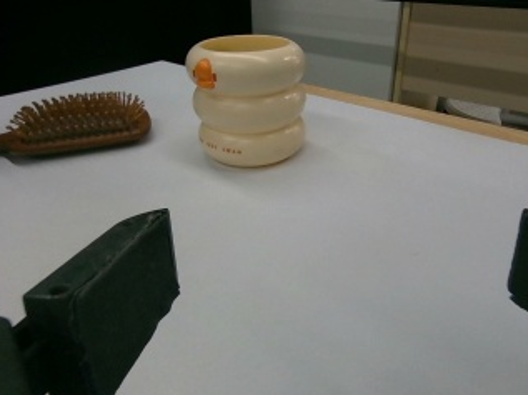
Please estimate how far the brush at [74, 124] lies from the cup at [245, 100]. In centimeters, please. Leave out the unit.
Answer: 19.0
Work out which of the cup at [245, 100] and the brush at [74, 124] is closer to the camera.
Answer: cup
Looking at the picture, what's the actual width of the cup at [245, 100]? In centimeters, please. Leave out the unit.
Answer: 9.5
